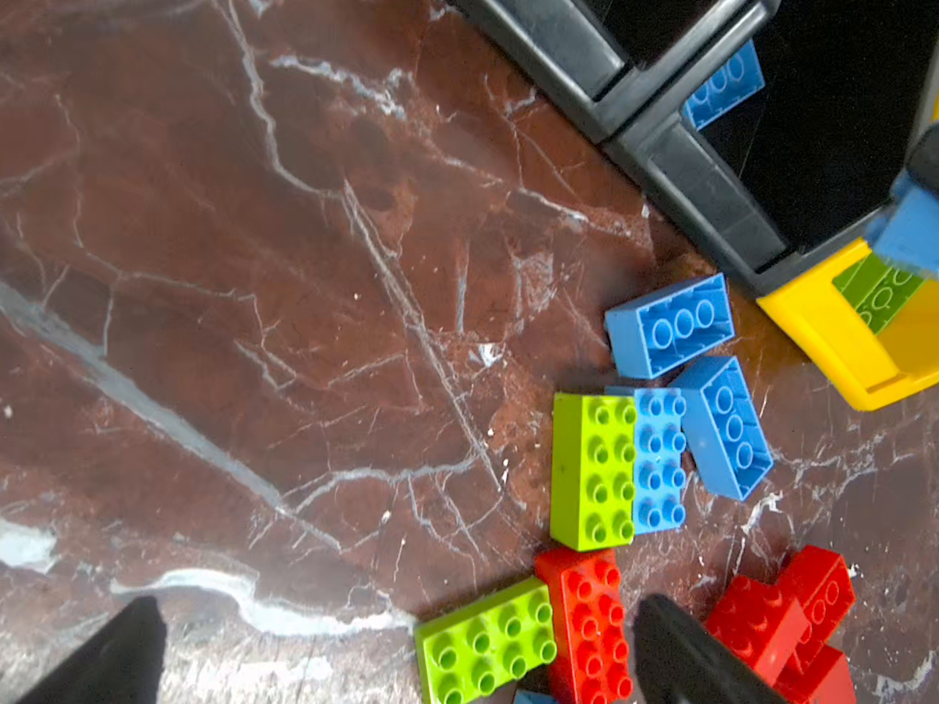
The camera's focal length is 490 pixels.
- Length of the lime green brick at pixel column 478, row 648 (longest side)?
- 62mm
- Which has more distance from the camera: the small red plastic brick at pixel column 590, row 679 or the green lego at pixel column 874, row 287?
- the green lego
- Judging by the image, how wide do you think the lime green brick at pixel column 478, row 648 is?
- 34mm
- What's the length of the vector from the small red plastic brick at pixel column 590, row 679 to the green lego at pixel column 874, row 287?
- 264mm
